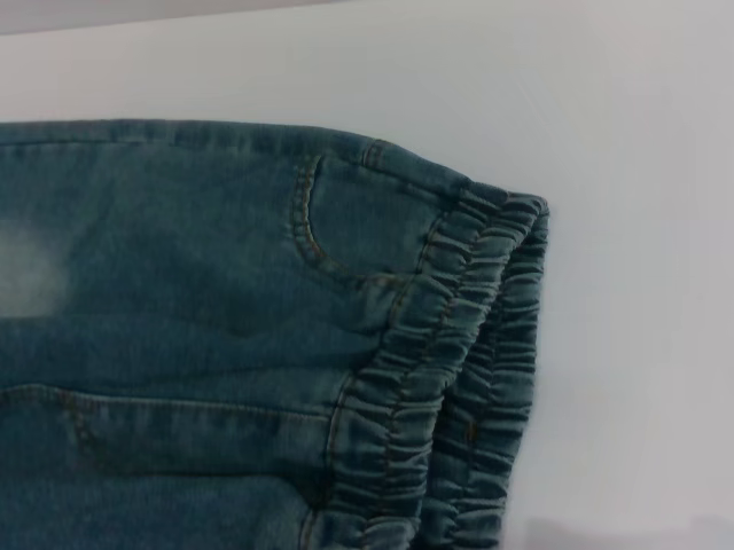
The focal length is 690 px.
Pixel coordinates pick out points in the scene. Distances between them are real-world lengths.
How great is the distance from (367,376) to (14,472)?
182mm

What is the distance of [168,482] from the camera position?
307mm

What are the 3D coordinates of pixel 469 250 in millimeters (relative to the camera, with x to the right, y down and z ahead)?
(44, -13, 321)

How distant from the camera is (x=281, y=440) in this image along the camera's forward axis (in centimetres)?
29.9

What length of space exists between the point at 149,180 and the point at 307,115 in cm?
10.0

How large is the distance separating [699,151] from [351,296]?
0.589ft

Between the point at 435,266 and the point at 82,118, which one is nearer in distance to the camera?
the point at 435,266

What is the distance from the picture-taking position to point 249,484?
0.292m

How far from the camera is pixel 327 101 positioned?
41.4 cm

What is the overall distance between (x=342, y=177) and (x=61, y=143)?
7.87 inches

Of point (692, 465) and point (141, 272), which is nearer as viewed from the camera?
point (692, 465)

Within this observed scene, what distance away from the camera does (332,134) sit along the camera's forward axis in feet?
1.246

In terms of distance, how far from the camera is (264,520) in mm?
282

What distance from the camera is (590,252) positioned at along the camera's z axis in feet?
1.061

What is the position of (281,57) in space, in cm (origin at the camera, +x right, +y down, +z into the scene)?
(-5.9, -14.0, 44.4)

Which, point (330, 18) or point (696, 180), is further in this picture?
point (330, 18)

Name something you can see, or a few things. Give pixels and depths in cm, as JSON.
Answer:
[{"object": "gathered waistband", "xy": [460, 368], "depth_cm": 29.3}]

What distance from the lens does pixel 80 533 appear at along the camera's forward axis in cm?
31.1
